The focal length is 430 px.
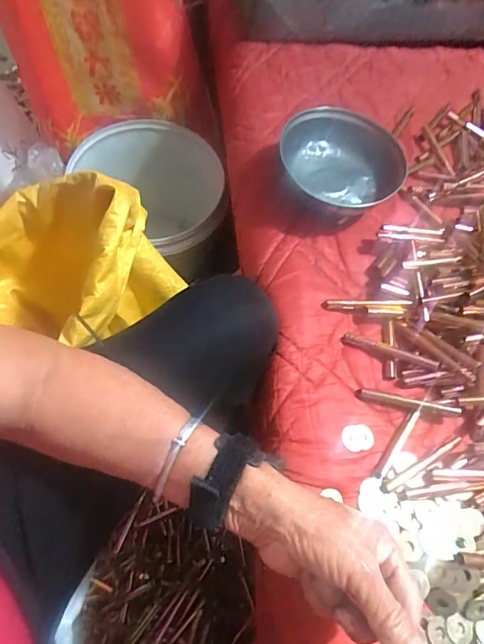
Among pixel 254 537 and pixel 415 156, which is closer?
pixel 254 537

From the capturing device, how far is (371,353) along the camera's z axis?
1.407ft

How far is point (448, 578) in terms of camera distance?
341 millimetres

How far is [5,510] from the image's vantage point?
358 mm

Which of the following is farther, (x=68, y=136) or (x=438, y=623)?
(x=68, y=136)

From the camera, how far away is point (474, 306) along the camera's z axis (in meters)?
0.42

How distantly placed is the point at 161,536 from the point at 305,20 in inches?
31.93

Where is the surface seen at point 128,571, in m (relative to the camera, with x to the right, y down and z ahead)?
(-0.172, 0.379, 0.646)

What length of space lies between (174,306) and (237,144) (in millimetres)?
296

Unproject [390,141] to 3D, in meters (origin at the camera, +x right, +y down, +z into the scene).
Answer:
(0.171, -0.208, 0.493)

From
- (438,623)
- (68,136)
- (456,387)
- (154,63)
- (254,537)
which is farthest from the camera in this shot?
(68,136)

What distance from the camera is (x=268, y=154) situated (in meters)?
0.52

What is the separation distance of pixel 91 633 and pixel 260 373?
1.661 feet

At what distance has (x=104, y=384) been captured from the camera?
1.034 ft

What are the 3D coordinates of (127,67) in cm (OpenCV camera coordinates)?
(-19.1, -42.5, 71.4)

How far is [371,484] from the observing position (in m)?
0.38

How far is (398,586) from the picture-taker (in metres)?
0.27

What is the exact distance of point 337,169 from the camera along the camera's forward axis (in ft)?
1.71

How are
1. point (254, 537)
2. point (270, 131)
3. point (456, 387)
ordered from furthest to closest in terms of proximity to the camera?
point (270, 131), point (456, 387), point (254, 537)

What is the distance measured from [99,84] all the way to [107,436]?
69.4cm

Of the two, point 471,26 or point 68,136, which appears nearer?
point 471,26

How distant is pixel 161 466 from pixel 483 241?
38.4 cm

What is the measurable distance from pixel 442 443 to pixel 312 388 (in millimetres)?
131
